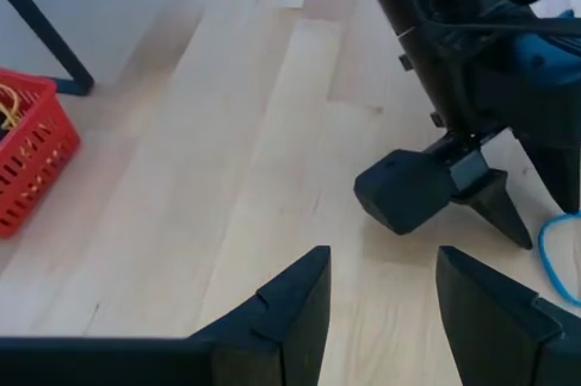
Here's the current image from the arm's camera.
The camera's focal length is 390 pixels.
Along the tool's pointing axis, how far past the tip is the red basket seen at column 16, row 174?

5.7 inches.

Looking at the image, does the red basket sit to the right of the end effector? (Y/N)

N.

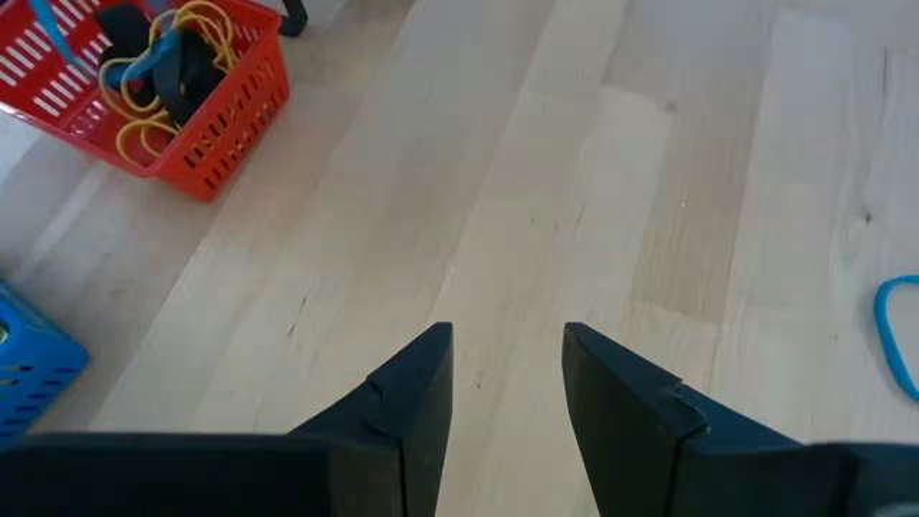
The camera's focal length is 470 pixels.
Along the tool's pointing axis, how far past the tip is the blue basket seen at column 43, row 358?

3.4 inches.

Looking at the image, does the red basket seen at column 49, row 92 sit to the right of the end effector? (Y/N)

N.

